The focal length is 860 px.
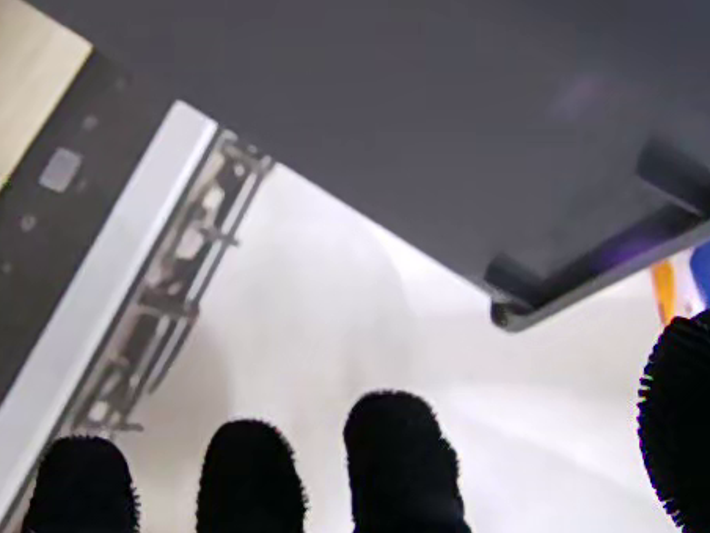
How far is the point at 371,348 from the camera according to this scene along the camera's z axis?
0.53m

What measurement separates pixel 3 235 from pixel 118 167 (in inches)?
3.25

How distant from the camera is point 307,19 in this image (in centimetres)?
22.3

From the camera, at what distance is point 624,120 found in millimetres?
196

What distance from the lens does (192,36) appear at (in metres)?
0.26

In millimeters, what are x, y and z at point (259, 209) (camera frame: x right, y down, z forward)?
(-62, -36, 551)

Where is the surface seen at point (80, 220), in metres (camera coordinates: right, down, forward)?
(-0.172, -0.028, 0.526)

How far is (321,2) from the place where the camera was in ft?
0.71

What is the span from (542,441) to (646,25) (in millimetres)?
392

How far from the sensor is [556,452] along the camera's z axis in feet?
1.74

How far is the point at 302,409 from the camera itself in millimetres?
510

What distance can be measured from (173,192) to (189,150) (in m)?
0.03

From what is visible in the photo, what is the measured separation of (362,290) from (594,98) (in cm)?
35.5

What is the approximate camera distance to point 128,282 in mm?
519

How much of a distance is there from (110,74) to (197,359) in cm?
20.0

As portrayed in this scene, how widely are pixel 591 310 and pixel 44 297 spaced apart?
0.34 m

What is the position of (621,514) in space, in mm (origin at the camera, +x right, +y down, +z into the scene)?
(159, 150, 524)

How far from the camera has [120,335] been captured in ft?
1.67
